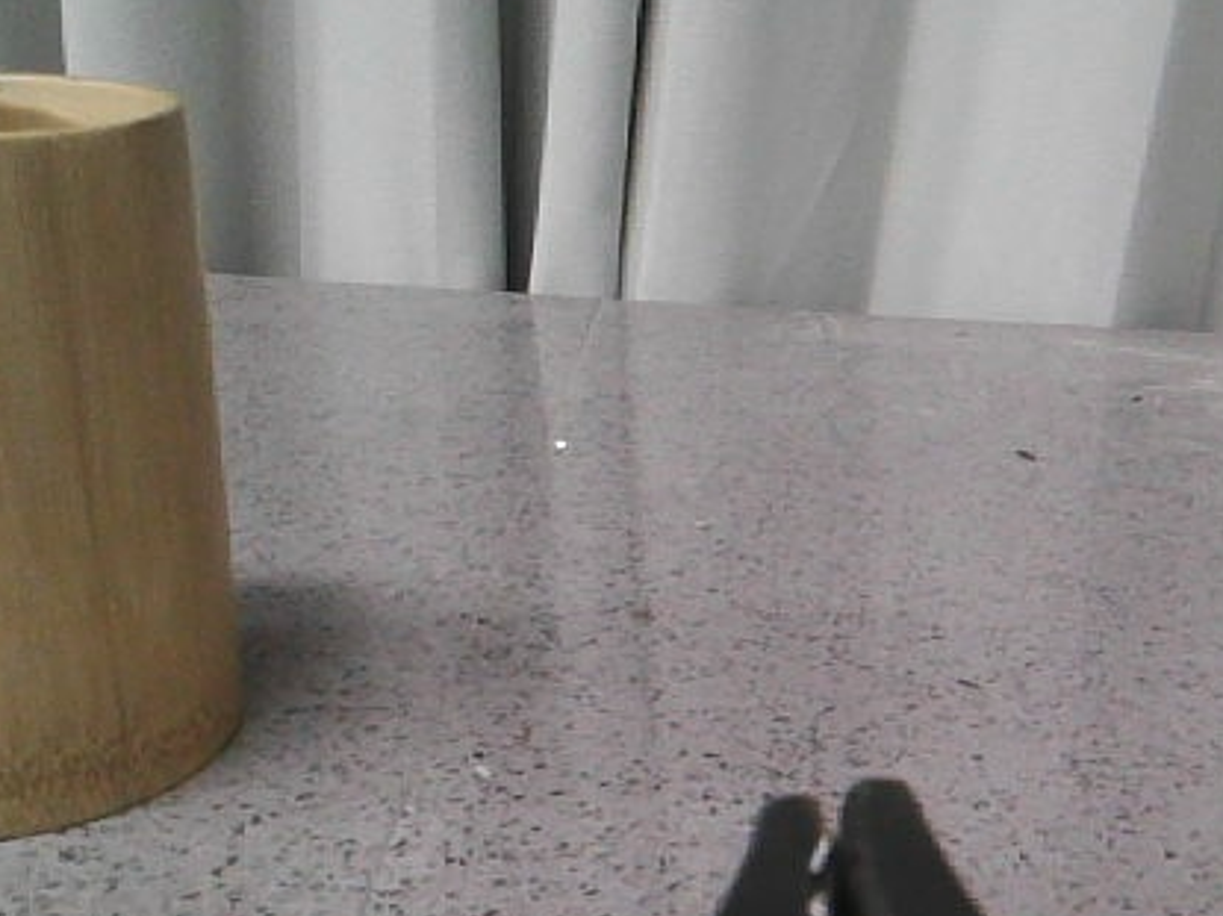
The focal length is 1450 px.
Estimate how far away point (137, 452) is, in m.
0.25
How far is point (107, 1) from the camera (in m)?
0.62
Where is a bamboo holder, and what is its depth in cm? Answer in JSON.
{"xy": [42, 452], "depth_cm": 24.4}
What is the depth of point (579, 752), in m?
0.31
